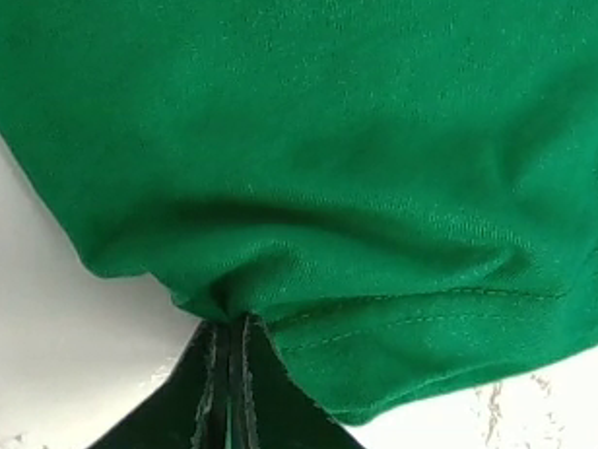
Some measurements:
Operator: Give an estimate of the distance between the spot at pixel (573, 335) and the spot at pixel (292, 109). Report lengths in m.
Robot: I'd say 0.095 meters.
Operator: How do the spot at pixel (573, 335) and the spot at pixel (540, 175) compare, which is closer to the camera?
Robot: The nearer one is the spot at pixel (540, 175).
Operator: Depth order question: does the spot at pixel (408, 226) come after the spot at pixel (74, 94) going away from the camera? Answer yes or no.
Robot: yes
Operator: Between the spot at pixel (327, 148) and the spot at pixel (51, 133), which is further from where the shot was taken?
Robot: the spot at pixel (327, 148)
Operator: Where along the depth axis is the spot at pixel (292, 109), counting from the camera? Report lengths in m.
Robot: I'd say 0.135 meters.
